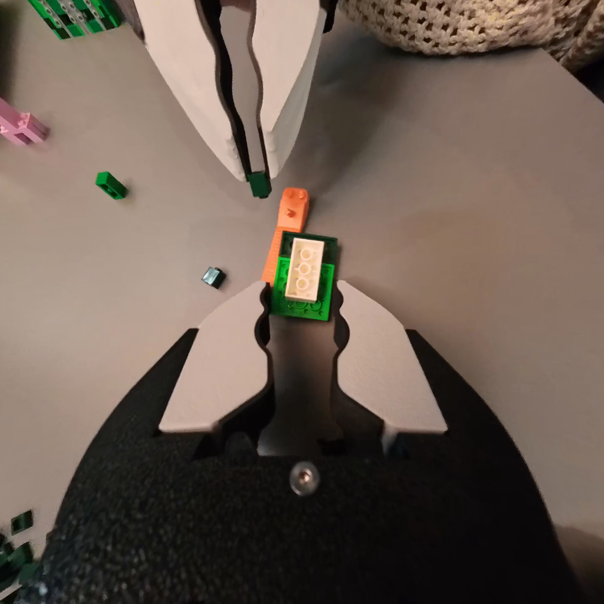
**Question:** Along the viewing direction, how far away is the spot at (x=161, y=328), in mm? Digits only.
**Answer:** 154

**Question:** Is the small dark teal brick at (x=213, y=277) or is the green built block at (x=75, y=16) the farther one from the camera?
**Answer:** green built block

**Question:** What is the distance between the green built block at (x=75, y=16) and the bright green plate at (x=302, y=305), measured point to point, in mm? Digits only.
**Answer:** 369

